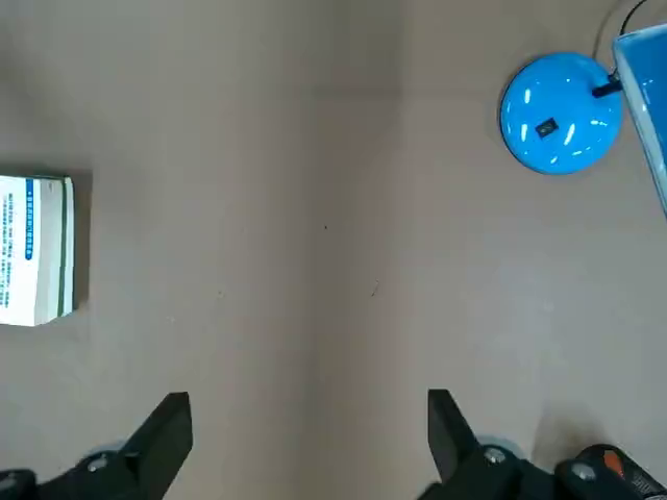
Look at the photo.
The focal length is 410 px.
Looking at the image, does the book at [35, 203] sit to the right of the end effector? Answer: No
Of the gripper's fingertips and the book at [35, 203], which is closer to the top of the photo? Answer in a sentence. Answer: The book at [35, 203] is closer to the top edge than the gripper's fingertips.
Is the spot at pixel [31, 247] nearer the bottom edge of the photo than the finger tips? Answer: No.
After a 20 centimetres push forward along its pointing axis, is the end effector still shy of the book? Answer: Yes
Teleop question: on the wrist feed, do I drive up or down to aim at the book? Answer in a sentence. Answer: Shift up, then it points at the book.
